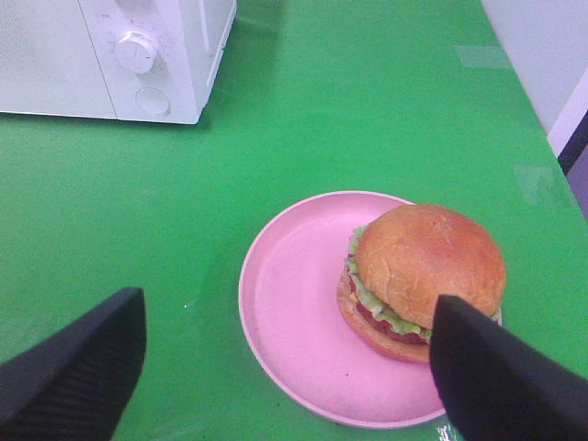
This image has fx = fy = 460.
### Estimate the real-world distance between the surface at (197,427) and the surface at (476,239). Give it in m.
Roughly 0.240 m.

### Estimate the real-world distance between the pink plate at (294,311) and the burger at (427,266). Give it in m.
Roughly 0.126 m.

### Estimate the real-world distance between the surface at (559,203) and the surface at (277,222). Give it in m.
Roughly 0.298 m.

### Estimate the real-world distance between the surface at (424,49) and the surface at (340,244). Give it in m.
Roughly 0.391 m.

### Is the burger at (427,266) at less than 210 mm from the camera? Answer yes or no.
no

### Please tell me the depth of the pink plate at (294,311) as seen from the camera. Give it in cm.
It's 38.9 cm away.

